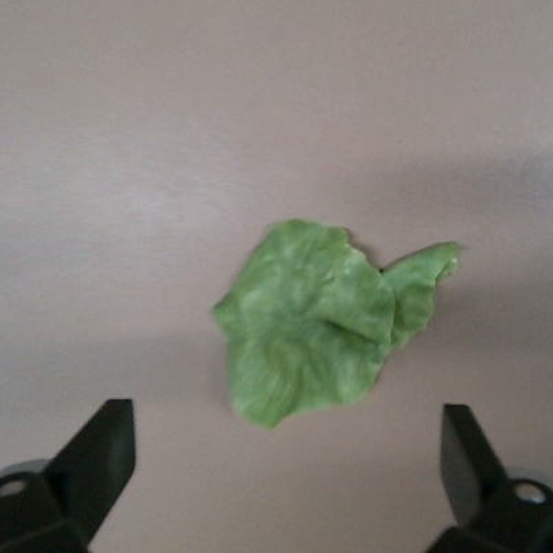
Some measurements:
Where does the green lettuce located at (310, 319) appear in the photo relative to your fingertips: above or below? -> above
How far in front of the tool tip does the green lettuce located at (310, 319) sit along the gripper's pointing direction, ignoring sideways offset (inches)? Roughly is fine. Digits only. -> 5
